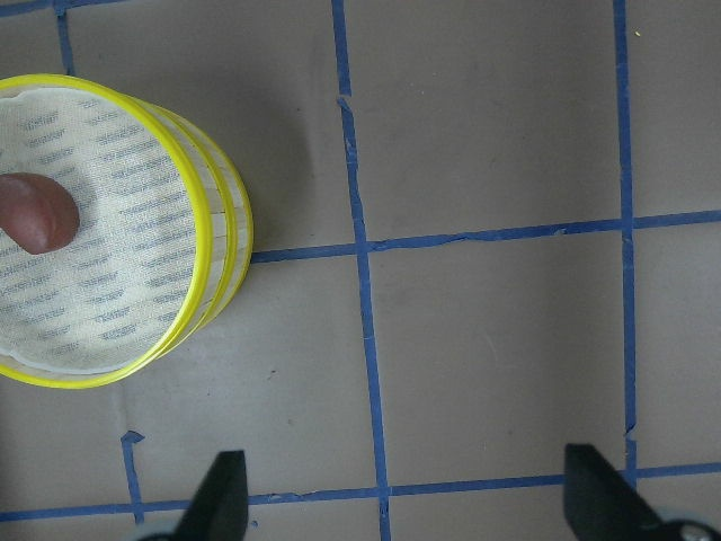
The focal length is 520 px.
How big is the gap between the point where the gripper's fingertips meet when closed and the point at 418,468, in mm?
371

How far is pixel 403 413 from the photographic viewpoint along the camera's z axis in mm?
497

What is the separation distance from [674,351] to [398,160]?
0.307 meters

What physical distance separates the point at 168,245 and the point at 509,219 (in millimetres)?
288

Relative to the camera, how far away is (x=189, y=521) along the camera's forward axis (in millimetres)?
112

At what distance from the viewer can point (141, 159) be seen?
386 millimetres

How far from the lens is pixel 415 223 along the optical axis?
472 mm

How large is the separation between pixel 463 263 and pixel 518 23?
210 millimetres

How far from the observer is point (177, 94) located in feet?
1.523

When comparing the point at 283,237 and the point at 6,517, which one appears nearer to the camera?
the point at 283,237

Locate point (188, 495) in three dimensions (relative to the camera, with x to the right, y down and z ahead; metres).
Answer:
(-0.172, 0.223, 0.518)

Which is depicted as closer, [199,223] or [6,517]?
[199,223]

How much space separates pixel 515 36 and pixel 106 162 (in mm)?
347

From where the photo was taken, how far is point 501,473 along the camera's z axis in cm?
50.2

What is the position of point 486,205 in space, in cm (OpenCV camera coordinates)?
(11.0, -5.8, 46.7)

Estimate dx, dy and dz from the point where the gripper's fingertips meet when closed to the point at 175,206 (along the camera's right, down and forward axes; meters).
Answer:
(-0.151, -0.105, 0.229)

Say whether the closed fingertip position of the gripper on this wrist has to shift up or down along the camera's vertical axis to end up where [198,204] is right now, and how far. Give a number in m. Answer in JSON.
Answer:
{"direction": "up", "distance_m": 0.102}

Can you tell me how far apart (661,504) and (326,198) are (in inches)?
17.01

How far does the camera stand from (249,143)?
1.535ft

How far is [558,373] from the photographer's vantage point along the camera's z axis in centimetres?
48.6

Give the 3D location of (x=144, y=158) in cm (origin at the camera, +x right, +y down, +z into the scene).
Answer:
(-16.0, -8.3, 38.5)

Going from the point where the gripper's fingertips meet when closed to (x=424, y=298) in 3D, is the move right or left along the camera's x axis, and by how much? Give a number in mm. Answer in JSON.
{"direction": "right", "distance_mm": 44}

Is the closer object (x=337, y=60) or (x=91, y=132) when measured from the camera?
(x=91, y=132)

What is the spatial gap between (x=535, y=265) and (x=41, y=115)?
0.416 metres

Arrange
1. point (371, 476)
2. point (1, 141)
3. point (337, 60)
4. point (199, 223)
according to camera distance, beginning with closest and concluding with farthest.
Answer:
1. point (199, 223)
2. point (1, 141)
3. point (337, 60)
4. point (371, 476)

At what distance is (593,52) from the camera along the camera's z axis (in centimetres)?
44.6

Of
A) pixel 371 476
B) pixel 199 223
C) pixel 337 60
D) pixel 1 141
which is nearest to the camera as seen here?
pixel 199 223
